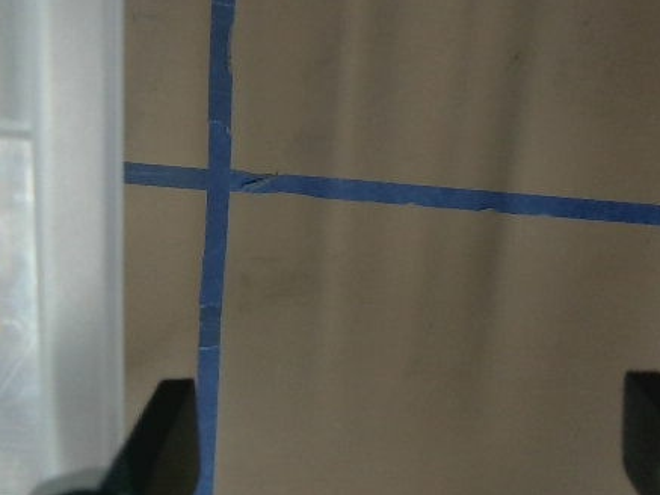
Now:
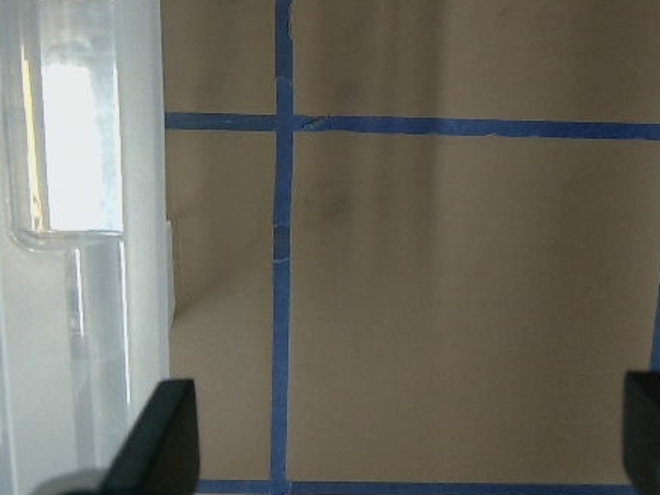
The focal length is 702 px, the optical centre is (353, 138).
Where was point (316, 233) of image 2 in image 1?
[254, 317]
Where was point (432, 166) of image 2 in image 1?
[409, 245]
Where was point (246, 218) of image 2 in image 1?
[165, 294]
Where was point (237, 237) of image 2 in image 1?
[153, 317]
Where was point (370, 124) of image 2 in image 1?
[331, 188]
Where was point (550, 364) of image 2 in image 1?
[537, 483]
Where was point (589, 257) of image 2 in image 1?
[598, 363]
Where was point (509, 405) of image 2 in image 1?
out of view
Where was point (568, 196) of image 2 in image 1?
[579, 291]
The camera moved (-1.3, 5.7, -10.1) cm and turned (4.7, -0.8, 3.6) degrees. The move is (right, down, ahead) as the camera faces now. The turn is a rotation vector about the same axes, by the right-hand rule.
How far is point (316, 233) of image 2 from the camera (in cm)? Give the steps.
Same point in image 1: (254, 317)
Lens distortion: small
Corrected for the turn = (254, 317) rotated by (-4.7, 0.8, -3.6) degrees = (275, 385)
Parallax in y = 385 - 233 = 152 px
Pixels from centre = 385 - 138 = 247 px
Depth = (focal length × move down - pixels from centre × move ahead) / parallax = (702 × 5.7 - 247 × (-10.1)) / 152 = (4001.4 - (-2494.7)) / 152 = 6496.1 / 152 = 42.7 cm
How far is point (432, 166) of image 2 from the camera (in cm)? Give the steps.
Same point in image 1: (409, 245)
Lens distortion: small
Corrected for the turn = (409, 245) rotated by (-4.7, 0.8, -3.6) degrees = (428, 301)
Parallax in y = 301 - 166 = 135 px
Pixels from centre = 301 - 138 = 163 px
Depth = (focal length × move down - pixels from centre × move ahead) / parallax = (702 × 5.7 - 163 × (-10.1)) / 135 = (4001.4 - (-1646.3)) / 135 = 5647.7 / 135 = 41.8 cm
